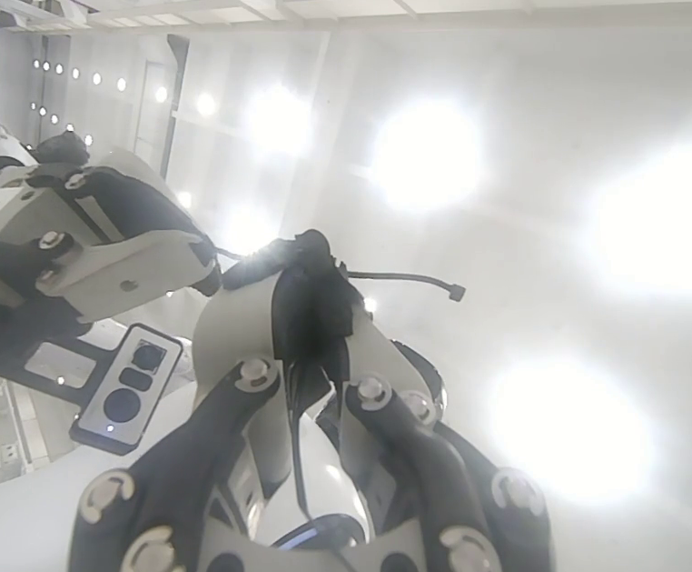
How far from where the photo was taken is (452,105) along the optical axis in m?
2.95

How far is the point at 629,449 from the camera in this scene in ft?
6.93

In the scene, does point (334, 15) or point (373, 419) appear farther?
point (334, 15)

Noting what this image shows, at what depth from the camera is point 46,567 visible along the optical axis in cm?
28.6

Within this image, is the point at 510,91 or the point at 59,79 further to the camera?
the point at 59,79

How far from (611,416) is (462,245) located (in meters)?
1.39

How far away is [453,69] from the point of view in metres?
3.00

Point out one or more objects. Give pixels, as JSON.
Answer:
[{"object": "zip tie", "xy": [399, 277]}]

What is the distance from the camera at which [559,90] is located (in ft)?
8.61

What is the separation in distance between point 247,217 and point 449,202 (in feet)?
7.58

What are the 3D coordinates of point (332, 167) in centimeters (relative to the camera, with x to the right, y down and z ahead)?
(-13.3, -103.4, 352.5)

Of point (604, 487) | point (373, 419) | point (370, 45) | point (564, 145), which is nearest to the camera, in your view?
point (373, 419)

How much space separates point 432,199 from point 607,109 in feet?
3.69

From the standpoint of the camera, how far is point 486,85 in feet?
9.36

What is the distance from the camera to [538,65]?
2.70 m

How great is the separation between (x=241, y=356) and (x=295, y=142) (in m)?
3.90

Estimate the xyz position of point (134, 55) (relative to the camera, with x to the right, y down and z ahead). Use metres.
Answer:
(-2.972, -3.223, 5.470)

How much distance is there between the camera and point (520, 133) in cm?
274.9
